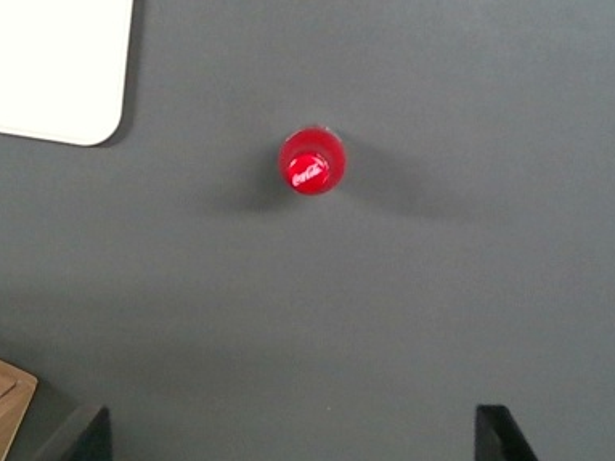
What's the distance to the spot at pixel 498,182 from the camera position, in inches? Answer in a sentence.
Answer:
I'd estimate 22.5 inches.
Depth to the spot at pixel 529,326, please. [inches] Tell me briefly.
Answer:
Maybe 23.4 inches.
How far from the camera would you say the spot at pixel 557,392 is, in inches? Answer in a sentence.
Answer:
It's roughly 23.8 inches from the lens.
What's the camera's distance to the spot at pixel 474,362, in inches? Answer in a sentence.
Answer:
The camera is 23.7 inches from the spot at pixel 474,362.
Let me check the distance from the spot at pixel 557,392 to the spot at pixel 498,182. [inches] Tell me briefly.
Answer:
roughly 8.6 inches
